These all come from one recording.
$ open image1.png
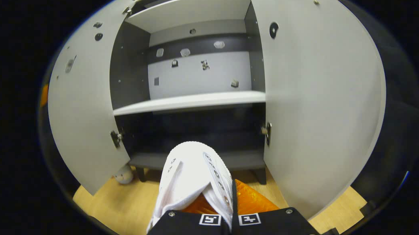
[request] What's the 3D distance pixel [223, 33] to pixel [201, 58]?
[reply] about 174 millimeters
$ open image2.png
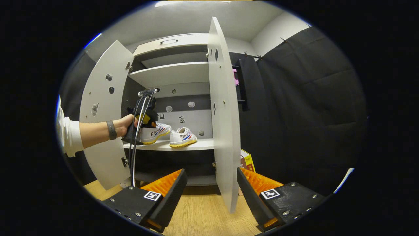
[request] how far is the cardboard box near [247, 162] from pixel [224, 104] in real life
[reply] about 403 millimeters
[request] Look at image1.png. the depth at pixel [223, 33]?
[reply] about 478 millimeters
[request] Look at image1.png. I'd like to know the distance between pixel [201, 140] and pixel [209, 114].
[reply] about 147 millimeters
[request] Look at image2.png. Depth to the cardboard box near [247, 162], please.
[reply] about 462 millimeters
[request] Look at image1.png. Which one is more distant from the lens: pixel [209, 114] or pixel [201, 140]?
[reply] pixel [209, 114]
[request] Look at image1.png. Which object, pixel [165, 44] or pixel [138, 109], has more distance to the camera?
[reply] pixel [165, 44]
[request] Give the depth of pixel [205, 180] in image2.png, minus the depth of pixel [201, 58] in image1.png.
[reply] -112 millimeters
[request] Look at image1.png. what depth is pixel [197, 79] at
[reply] about 561 millimeters
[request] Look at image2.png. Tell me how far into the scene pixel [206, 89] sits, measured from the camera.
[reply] about 733 millimeters
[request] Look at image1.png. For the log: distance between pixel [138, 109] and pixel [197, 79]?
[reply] about 321 millimeters
